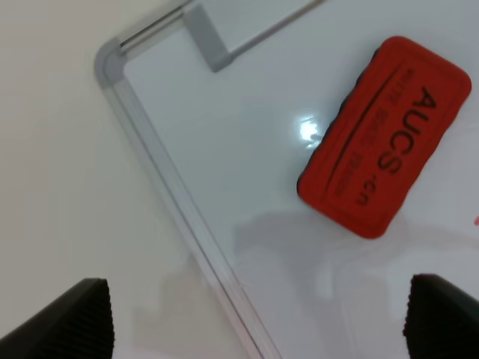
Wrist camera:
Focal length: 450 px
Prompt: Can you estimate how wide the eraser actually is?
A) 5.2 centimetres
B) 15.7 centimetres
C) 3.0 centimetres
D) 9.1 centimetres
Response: A

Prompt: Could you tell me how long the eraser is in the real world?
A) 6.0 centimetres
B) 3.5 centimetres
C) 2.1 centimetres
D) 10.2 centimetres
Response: D

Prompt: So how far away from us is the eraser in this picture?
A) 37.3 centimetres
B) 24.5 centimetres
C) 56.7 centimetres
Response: B

